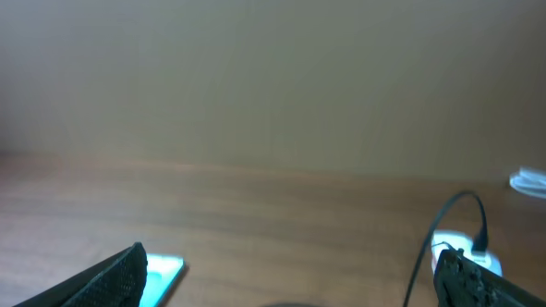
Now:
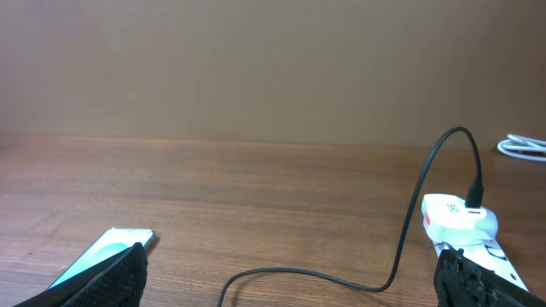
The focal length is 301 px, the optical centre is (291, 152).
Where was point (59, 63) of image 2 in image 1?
[95, 91]
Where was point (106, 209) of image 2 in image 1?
[138, 235]
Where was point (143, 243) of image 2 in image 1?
[173, 273]
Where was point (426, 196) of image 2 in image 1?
[435, 234]
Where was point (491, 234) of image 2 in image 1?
hidden
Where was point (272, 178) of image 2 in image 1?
[289, 209]
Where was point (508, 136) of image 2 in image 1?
[520, 173]
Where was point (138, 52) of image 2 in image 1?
[167, 83]
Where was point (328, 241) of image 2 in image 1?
[341, 277]
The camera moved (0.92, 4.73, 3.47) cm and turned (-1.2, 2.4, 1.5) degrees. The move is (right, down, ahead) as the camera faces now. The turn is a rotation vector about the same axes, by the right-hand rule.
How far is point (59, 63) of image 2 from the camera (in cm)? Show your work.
Same point in image 1: (95, 91)
Lens distortion: small
With the camera's turn undone = (95, 91) rotated by (1.2, -2.4, -1.5) degrees = (74, 88)
Disparity in y = 88 - 63 = 25 px
Pixels from centre = 88 - 152 = -64 px
Depth = (focal length · move down - pixels from centre · move ahead) / disparity = (301 · 4.73 - (-64) · 3.47) / 25 = (1423.73 - (-222.08)) / 25 = 1645.81 / 25 = 65.8 cm
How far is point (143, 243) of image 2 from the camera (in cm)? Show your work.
Same point in image 1: (173, 273)
Lens distortion: small
With the camera's turn undone = (173, 273) rotated by (1.2, -2.4, -1.5) degrees = (162, 271)
Disparity in y = 271 - 243 = 28 px
Pixels from centre = 271 - 152 = 119 px
Depth = (focal length · move down - pixels from centre · move ahead) / disparity = (301 · 4.73 - 119 · 3.47) / 28 = (1423.73 - 412.93) / 28 = 1010.8 / 28 = 36.1 cm
